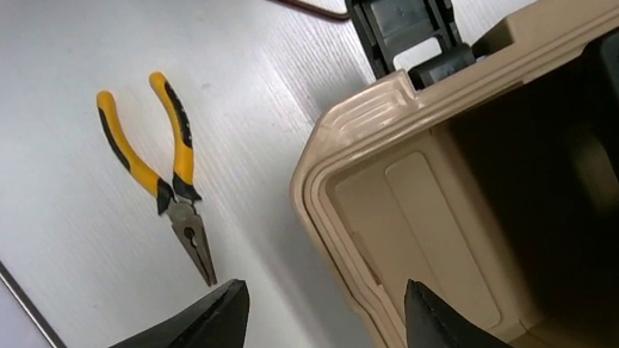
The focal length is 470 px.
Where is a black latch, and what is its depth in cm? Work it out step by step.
Pixel: (398, 2)
Opposite edges: (359, 35), (452, 8)
Span in the image = √((452 - 359)² + (35 - 8)²) = 97 px
Actual span ≈ 4.9 cm
Depth = focal length × actual span / span in the image = 470 × 4.9 / 97 = 23.7 cm
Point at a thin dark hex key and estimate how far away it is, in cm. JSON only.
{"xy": [303, 6], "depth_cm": 35.1}
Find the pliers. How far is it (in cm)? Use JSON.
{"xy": [175, 199], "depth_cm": 35.8}
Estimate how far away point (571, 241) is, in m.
0.400
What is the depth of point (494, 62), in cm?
20.4
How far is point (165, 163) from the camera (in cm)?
35.6
